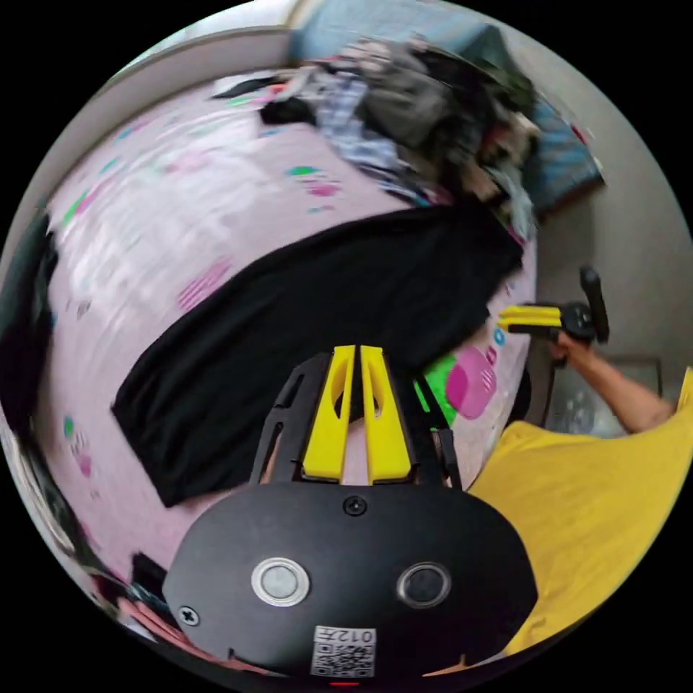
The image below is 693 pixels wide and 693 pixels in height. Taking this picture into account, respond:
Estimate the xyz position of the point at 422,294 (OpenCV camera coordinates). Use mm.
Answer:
(153, -117, 389)

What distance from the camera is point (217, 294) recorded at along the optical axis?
28.8cm

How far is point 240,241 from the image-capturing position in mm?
315

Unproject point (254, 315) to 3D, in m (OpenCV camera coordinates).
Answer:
(-0.150, -0.059, 0.304)

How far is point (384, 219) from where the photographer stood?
1.295 ft

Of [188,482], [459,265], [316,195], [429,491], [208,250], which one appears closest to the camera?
[429,491]

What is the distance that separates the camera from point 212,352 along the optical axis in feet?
0.93

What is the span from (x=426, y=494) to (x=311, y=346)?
0.29 meters

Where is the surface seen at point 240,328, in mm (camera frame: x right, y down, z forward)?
(-172, -38, 298)

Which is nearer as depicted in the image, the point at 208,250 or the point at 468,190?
the point at 208,250

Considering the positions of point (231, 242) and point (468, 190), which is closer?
point (231, 242)

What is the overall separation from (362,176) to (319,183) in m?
0.14

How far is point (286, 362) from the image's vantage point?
1.020 feet

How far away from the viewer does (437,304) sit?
395 millimetres

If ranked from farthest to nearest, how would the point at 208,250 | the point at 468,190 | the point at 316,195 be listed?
1. the point at 468,190
2. the point at 316,195
3. the point at 208,250

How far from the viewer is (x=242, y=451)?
277mm

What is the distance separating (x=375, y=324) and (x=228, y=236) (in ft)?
1.07

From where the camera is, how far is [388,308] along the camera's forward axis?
1.196 feet

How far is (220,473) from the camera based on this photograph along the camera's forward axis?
0.852 ft

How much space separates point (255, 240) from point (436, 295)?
0.38m

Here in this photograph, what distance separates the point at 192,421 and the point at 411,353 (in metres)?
0.40

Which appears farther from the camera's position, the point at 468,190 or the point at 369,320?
the point at 468,190

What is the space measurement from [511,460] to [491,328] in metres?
0.35
